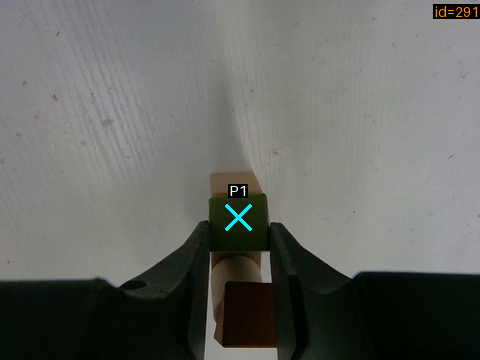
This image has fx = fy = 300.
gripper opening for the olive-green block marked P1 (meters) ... 0.028
